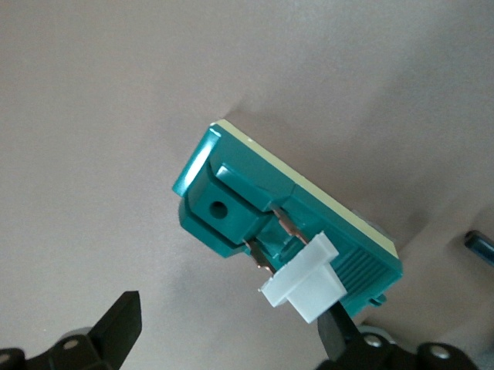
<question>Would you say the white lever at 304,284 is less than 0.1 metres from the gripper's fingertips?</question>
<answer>yes</answer>
